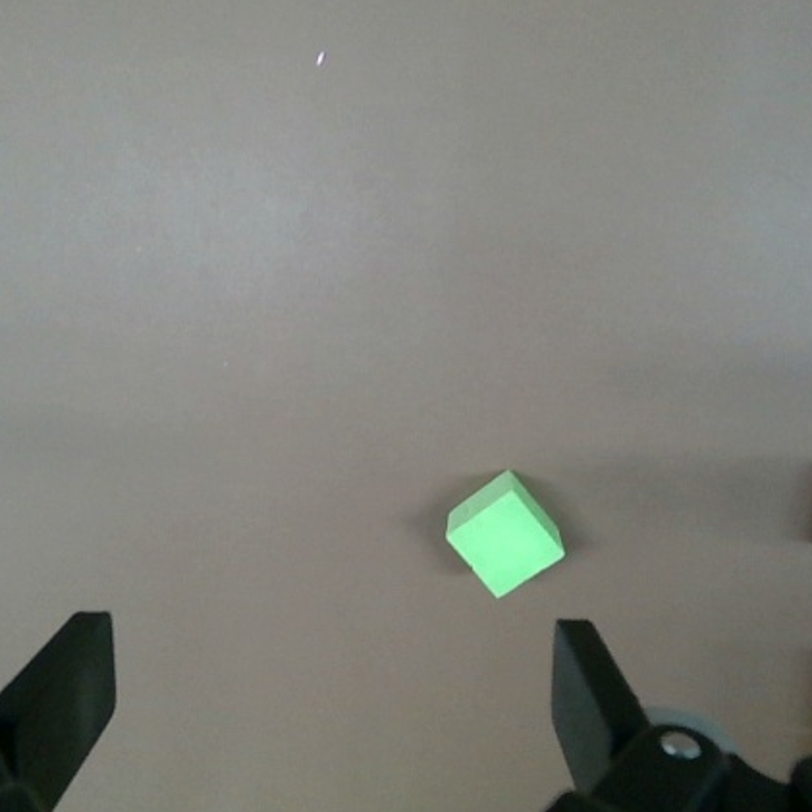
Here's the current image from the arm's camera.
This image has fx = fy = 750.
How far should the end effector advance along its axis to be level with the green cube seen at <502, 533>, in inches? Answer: 14.2 inches
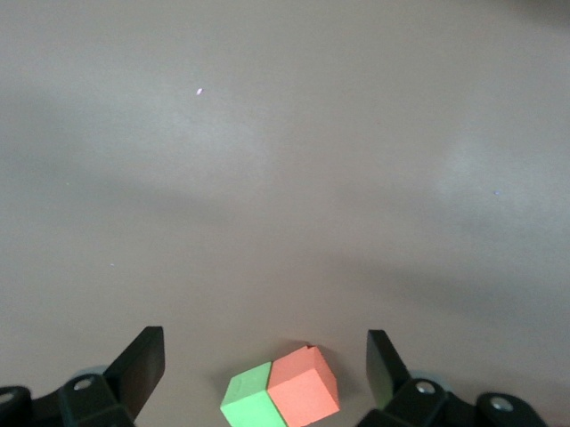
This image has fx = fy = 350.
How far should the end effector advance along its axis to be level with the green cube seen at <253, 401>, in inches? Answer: 8.4 inches
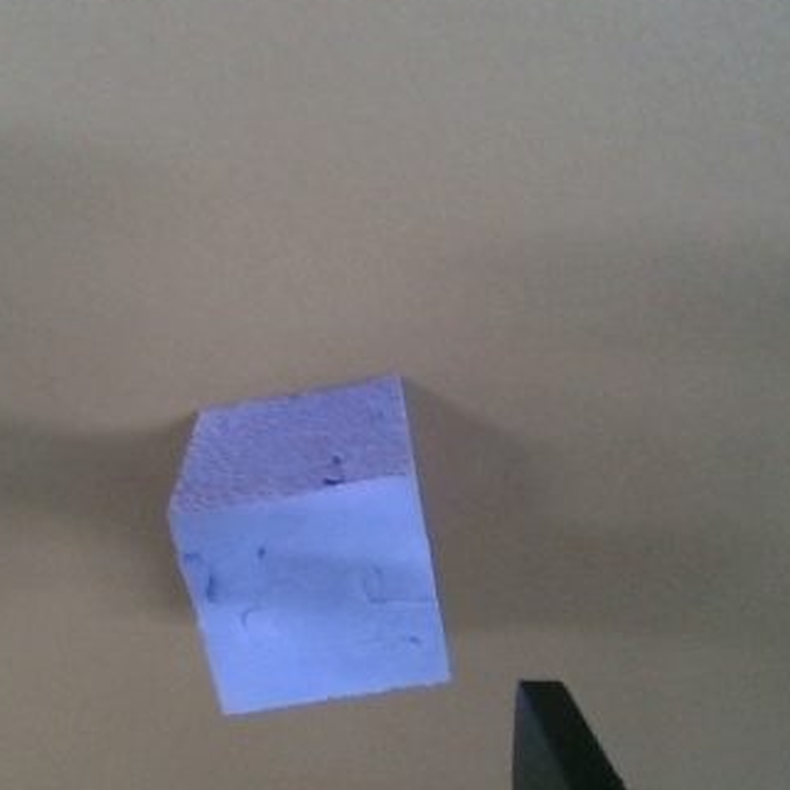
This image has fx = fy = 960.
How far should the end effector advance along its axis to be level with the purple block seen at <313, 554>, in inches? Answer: 2.4 inches
